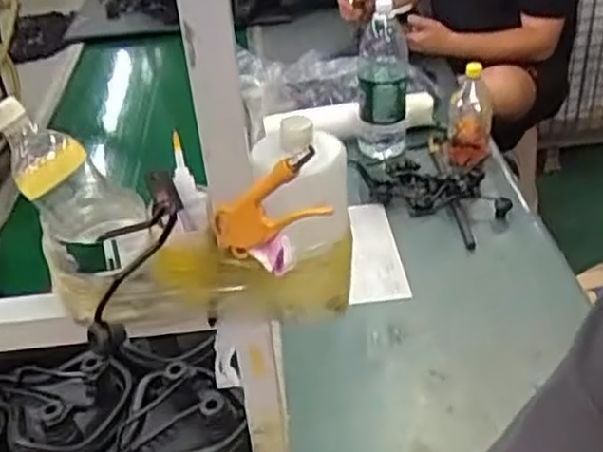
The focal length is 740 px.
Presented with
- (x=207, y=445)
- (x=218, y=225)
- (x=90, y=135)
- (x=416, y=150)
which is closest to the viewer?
(x=218, y=225)

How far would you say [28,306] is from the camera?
79.5 centimetres

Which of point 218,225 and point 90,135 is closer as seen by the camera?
point 218,225

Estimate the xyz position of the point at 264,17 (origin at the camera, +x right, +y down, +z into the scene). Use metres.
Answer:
(-0.121, -0.687, 2.501)

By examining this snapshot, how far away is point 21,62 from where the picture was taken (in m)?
2.380

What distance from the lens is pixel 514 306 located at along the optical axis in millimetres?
1190

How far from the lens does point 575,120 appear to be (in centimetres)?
268.1

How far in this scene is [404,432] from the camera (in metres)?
0.990

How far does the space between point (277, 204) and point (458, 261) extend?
0.678 metres

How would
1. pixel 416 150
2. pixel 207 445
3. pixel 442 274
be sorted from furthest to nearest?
1. pixel 416 150
2. pixel 442 274
3. pixel 207 445

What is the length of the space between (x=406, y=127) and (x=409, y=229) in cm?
37.0

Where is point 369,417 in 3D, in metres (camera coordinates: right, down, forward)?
(0.095, 0.265, 1.017)

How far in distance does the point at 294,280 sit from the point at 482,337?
1.608ft

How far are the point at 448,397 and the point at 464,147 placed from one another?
656 mm

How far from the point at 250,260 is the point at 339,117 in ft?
3.210

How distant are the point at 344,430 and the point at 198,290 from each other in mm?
368

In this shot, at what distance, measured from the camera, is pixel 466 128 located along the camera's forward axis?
155.1cm

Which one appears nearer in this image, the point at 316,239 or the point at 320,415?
the point at 316,239

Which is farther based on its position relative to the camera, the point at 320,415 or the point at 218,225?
the point at 320,415

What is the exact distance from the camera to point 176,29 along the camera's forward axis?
2.605 metres

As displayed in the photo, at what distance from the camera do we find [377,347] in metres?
1.138

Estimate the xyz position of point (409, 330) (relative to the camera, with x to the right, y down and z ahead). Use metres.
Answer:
(0.171, 0.166, 1.166)

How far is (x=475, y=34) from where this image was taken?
6.733ft
